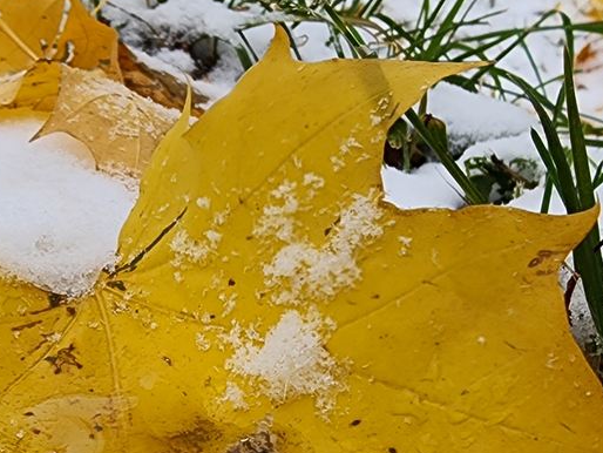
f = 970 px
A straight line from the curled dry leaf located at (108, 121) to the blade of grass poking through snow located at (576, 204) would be 13 cm long.
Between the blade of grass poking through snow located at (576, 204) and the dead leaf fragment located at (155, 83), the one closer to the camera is the blade of grass poking through snow.
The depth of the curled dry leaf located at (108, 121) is 28 cm.
